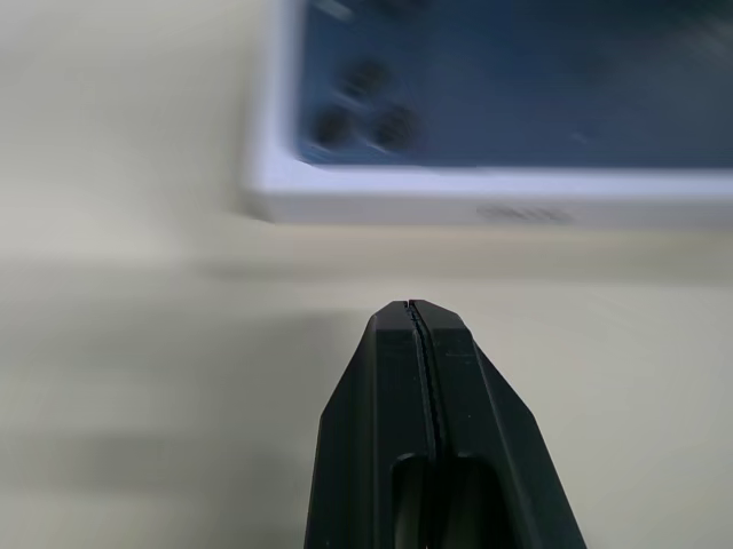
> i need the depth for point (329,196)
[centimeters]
The depth is 11.2 centimeters.
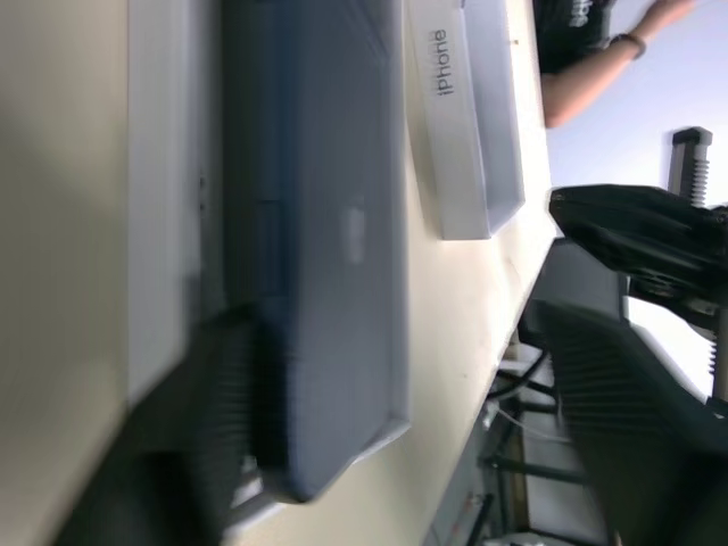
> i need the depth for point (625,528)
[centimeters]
The depth is 7.1 centimeters.
